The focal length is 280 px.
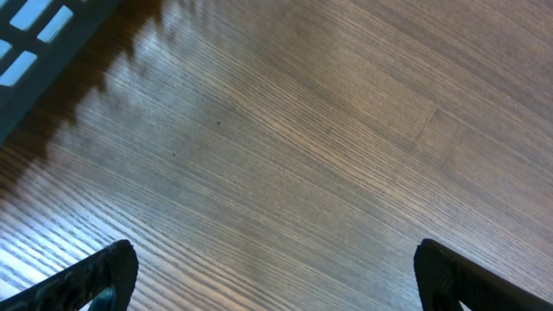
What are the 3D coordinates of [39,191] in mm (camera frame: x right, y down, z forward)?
(-196, 29, 228)

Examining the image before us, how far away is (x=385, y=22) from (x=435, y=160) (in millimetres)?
135

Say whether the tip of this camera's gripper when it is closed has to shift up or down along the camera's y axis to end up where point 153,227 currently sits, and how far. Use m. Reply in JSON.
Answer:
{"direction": "down", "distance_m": 0.026}

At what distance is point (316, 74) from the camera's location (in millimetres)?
250

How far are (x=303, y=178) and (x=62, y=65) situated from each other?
0.22 metres

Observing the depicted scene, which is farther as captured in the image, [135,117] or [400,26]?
[400,26]

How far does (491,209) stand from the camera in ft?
0.87

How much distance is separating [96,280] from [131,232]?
178 mm

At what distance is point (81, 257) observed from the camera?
23.0cm

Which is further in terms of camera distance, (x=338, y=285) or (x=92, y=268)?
(x=338, y=285)

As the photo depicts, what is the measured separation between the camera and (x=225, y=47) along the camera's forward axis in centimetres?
24.3

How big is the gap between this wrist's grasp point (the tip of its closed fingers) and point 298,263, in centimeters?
16.5

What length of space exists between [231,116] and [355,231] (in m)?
0.15

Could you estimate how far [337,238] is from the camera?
0.823 feet

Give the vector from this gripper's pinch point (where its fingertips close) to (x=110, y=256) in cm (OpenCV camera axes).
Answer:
(-4.8, -0.4, -1.4)

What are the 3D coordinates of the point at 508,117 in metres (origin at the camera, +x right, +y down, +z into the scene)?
(0.223, -0.038, 0.268)

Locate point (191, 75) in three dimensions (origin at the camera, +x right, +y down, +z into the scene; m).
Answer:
(-0.074, -0.069, 0.240)

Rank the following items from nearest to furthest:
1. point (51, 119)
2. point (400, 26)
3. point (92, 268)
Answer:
point (92, 268), point (51, 119), point (400, 26)

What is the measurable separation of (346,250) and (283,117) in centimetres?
13.2

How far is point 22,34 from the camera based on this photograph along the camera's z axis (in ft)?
0.56

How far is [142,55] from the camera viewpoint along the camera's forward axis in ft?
0.78

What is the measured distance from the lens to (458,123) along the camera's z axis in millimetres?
263

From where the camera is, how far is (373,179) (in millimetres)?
254

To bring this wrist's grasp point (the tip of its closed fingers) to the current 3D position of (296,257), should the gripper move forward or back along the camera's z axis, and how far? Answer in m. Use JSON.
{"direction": "forward", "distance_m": 0.152}

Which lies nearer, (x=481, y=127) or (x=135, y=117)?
(x=135, y=117)

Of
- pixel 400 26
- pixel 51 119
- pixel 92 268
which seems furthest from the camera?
pixel 400 26

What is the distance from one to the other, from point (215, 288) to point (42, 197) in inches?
6.34
